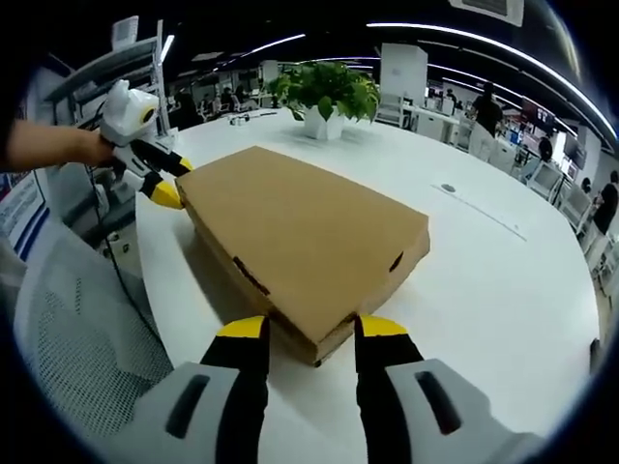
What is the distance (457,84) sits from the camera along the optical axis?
3.45 m

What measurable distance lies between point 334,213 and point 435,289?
16.8cm

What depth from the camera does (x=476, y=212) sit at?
339 millimetres

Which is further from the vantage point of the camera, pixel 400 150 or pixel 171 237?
pixel 400 150

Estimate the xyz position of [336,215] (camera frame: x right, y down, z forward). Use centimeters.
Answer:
(2.0, -1.0, 16.1)

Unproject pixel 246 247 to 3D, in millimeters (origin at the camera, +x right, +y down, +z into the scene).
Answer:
(-45, 14, 137)

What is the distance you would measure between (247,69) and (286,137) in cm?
622.1

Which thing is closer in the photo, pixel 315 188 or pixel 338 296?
pixel 338 296

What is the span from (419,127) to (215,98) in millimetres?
5403

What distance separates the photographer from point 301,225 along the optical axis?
0.499ft

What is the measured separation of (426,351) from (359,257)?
0.14 metres

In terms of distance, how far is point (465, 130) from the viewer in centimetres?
193.1

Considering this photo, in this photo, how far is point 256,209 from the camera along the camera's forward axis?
16.9 cm

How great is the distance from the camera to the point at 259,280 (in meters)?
0.12

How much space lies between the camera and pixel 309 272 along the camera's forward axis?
12.1 centimetres

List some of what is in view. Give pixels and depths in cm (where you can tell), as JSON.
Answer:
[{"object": "grey mesh chair", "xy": [77, 319]}, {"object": "plant", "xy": [329, 92], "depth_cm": 52.3}, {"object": "box", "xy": [300, 227], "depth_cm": 15.1}]

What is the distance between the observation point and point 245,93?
461.4 cm
